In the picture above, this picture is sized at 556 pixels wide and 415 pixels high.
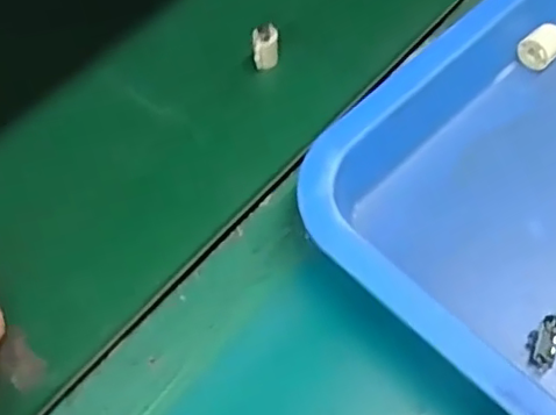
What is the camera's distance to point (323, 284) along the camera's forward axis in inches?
13.29

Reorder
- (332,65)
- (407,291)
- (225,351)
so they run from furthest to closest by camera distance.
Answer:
(332,65) > (225,351) > (407,291)

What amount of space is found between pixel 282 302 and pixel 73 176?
0.14 metres

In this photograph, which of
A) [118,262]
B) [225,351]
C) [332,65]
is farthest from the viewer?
[332,65]

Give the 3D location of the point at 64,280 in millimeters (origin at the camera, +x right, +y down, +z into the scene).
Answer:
(-109, 37, 354)

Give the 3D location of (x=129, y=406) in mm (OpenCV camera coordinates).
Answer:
(-67, 90, 313)

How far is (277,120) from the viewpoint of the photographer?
404 mm

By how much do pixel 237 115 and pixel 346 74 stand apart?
72mm

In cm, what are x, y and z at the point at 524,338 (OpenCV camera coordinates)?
(11.3, 6.0, 31.4)

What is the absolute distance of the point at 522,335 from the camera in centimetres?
31.6

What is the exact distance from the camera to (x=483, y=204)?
1.147 feet

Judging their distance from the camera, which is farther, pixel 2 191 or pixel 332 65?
pixel 332 65

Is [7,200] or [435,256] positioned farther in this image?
[7,200]

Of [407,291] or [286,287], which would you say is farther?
[286,287]

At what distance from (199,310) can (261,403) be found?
0.05 metres

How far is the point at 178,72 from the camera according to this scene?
0.42 meters

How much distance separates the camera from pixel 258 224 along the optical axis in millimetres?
358

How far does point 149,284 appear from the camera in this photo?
352mm

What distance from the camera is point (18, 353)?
0.33m

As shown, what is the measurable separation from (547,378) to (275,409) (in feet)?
0.41

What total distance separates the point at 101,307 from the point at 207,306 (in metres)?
0.06

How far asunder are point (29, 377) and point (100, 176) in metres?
0.12

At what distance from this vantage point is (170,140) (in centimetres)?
39.8
